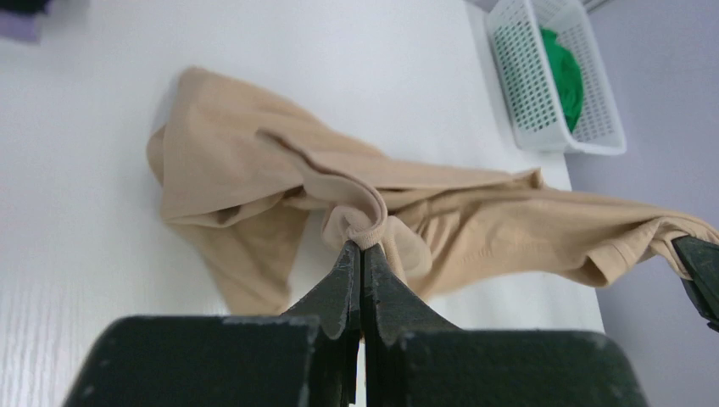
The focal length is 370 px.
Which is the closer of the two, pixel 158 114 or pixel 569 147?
pixel 158 114

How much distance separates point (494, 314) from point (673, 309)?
1.358ft

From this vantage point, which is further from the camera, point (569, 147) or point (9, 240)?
point (569, 147)

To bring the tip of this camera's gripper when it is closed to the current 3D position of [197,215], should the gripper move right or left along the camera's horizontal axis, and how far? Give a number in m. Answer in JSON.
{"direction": "left", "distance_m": 0.142}

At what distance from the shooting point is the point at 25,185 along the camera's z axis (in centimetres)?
26.6

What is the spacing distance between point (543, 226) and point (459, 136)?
0.869 ft

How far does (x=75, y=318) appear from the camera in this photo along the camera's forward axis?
10.38 inches

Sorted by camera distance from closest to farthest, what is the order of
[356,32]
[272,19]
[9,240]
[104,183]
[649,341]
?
[9,240] → [104,183] → [272,19] → [356,32] → [649,341]

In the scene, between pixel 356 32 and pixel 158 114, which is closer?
pixel 158 114

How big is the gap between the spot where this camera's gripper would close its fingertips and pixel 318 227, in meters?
0.250

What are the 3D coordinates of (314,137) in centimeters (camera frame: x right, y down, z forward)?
(-5.5, -7.4, 39.3)

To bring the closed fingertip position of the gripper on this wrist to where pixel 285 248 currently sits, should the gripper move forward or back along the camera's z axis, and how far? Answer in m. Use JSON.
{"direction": "forward", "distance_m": 0.215}

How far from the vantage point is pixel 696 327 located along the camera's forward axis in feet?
2.128

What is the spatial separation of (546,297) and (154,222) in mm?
594

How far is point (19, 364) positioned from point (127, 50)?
263mm

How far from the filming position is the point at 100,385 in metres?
0.031

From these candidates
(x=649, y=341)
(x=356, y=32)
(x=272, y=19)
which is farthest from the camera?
(x=649, y=341)

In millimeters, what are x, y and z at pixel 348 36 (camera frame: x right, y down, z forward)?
(-25, -233, 500)

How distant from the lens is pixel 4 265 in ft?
0.819

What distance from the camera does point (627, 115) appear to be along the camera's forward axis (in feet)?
2.424

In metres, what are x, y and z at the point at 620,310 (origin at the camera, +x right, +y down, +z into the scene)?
(0.519, 0.212, 0.739)

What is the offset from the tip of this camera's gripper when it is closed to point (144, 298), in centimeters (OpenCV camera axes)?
(-17.6, 5.6, 14.2)

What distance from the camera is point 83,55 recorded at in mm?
309

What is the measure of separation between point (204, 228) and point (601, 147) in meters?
0.695

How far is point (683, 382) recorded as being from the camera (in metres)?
0.662

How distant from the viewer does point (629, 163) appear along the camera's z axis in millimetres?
733

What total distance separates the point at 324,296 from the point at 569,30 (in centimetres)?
93.4
